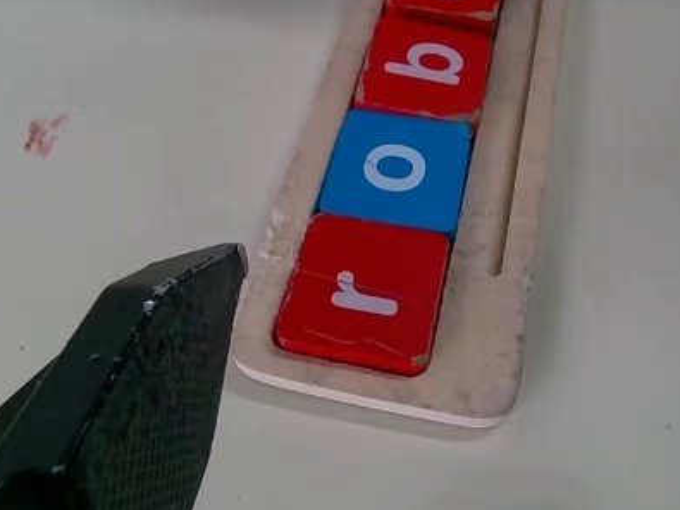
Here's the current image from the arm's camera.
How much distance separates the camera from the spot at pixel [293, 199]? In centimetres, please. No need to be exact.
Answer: The camera is 16 centimetres from the spot at pixel [293, 199].
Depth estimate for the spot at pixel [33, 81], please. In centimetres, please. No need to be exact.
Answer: Approximately 19 centimetres.
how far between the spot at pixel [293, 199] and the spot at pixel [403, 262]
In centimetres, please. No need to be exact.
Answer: Best guess: 3 centimetres.
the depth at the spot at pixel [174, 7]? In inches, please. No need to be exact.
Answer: Looks like 8 inches.
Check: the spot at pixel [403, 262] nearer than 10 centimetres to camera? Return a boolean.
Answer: false
